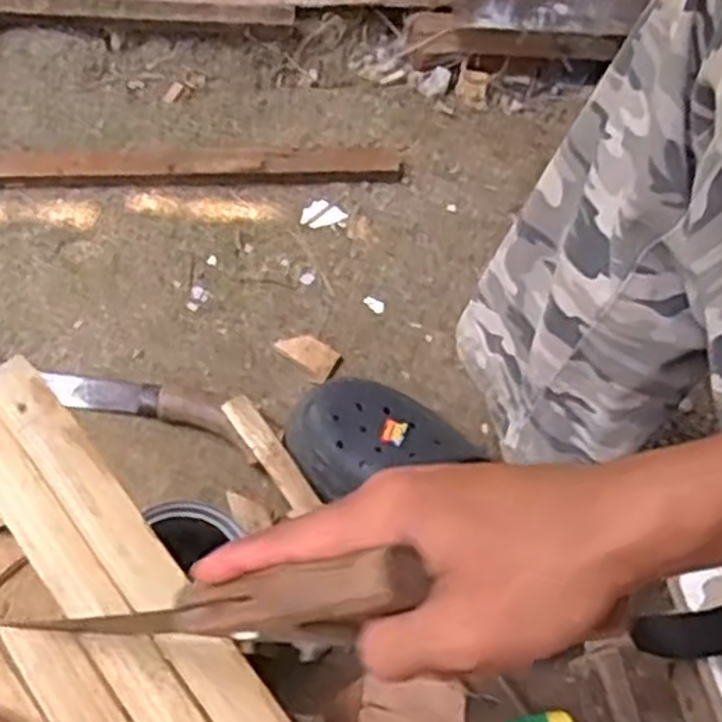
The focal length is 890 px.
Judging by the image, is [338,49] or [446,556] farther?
[338,49]

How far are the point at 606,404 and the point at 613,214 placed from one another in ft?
0.399

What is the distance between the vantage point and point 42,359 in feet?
2.616

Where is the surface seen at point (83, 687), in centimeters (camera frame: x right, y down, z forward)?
(-13.5, 15.8, 42.7)

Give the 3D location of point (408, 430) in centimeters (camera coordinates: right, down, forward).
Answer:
(3.8, 5.7, 73.6)

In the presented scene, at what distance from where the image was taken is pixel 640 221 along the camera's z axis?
506mm

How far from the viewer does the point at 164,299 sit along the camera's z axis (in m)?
0.837

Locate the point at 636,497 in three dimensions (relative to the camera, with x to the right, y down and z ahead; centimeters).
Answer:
(8.6, 4.3, 29.1)

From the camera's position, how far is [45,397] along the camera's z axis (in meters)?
0.477

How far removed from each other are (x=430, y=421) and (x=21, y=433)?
0.373m

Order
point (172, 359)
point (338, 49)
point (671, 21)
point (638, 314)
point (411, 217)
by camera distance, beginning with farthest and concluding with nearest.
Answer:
1. point (338, 49)
2. point (411, 217)
3. point (172, 359)
4. point (638, 314)
5. point (671, 21)

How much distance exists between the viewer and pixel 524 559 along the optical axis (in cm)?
28.3

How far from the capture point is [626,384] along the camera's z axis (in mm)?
565

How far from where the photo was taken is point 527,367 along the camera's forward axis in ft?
2.021

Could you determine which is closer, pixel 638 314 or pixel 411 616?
pixel 411 616

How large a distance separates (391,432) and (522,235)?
0.197 meters

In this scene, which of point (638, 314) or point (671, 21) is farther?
point (638, 314)

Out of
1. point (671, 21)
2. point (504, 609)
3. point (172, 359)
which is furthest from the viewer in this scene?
point (172, 359)

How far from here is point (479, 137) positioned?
3.176ft

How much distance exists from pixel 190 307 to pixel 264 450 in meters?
0.177

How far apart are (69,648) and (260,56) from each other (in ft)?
2.441

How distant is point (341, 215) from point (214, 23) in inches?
11.07

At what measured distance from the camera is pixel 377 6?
100.2 centimetres
